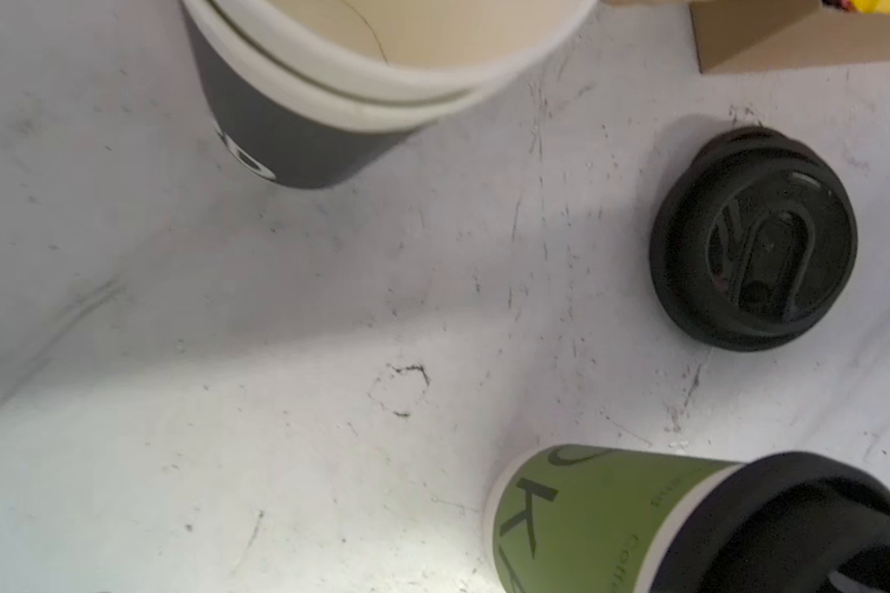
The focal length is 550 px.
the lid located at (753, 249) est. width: 8 cm
